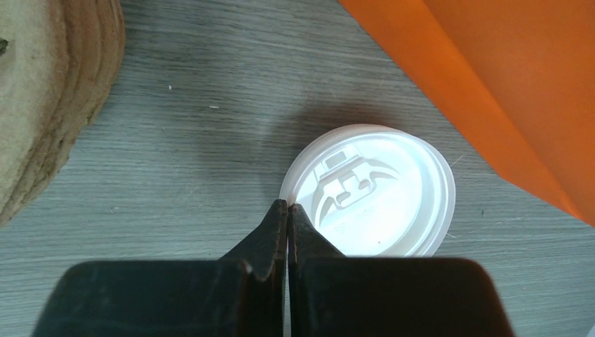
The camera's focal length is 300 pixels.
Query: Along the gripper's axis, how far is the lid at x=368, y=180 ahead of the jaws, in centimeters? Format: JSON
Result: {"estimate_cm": 2}
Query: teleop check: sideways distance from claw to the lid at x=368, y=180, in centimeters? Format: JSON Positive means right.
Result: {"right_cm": 4}
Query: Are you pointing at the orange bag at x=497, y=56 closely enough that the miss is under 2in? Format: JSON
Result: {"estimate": false}
